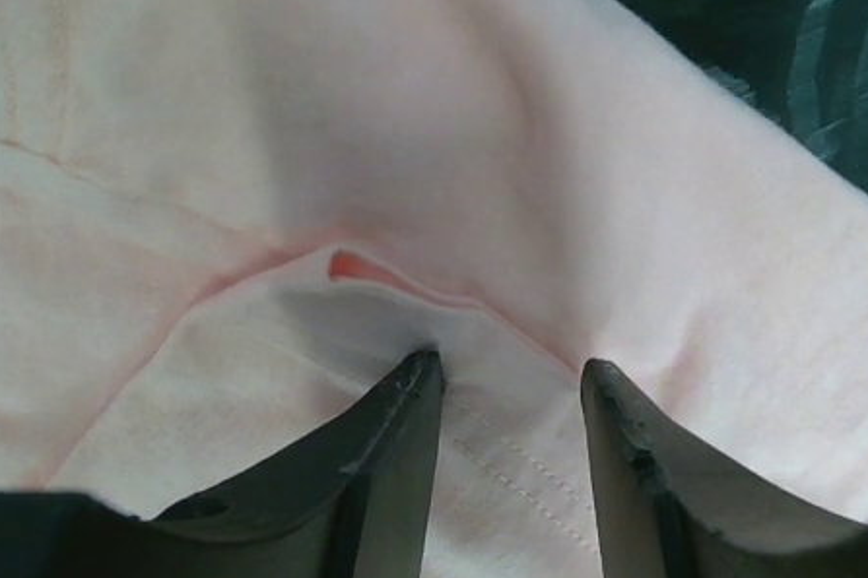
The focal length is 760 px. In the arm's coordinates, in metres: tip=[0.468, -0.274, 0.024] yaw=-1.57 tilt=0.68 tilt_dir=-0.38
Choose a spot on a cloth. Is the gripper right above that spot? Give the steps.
Cloth: at (259, 127)
Spot straight below the gripper: (506, 374)
Error right in the picture ≈ -0.044 m
Error up in the picture ≈ 0.048 m
Picture right, in the arm's axes = (cos(yaw), sin(yaw)) = (cos(-1.57), sin(-1.57)) = (0.001, -1.000)
Picture up, in the arm's axes = (-sin(yaw), cos(yaw)) = (1.000, 0.001)
Move = error right * picture right + error up * picture up = -0.044 * (0.001, -1.000) + 0.048 * (1.000, 0.001) = (0.048, 0.044) m
Goal = tip + move = (0.468, -0.274) + (0.048, 0.044) = (0.516, -0.230) m
Length of the move = sqrt(0.048^2 + 0.044^2) = 0.065 m
Lined up (within 0.02 m)? 0.065 >= 0.02, so no
